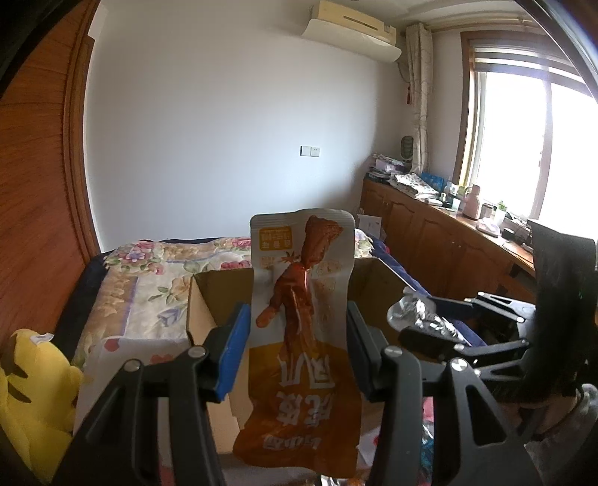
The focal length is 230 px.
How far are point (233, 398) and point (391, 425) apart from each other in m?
0.281

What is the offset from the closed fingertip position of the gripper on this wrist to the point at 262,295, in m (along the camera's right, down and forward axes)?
(-0.020, -0.007, 0.003)

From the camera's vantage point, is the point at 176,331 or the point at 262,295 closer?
the point at 262,295

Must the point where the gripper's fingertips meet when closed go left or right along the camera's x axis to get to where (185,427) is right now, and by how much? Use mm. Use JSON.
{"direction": "left", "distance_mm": 30}

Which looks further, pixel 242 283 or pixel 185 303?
pixel 185 303

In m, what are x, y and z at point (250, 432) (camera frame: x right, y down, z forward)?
(-0.025, 0.100, 0.093)

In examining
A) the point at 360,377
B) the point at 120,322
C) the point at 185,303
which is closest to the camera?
the point at 360,377

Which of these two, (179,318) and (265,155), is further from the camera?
(265,155)

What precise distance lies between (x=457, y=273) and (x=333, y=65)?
6.192ft

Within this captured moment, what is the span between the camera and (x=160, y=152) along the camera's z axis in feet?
4.674

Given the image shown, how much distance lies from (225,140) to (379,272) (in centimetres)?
162.9

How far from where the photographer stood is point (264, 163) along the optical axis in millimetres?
1759

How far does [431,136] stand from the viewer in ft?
5.297

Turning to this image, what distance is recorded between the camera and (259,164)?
1751 millimetres

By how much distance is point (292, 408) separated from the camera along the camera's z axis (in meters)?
0.094

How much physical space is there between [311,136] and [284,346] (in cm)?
192.8

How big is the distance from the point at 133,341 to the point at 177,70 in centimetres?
181.5

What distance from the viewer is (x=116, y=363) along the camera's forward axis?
0.249 metres

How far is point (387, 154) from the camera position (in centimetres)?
205.5

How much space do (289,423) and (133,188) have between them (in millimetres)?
1986

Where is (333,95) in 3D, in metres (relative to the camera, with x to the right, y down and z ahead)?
(0.304, -1.300, 1.630)

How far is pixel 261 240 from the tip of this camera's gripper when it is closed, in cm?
4.9

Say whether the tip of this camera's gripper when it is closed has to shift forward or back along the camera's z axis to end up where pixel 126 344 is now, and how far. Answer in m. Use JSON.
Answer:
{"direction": "forward", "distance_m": 0.158}

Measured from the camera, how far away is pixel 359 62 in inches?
59.53

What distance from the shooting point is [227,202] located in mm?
1813

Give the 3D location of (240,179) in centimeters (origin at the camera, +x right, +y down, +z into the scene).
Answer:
(-46.2, -56.0, 176.0)

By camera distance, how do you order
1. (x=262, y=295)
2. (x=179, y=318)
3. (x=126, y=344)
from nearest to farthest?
(x=262, y=295)
(x=126, y=344)
(x=179, y=318)
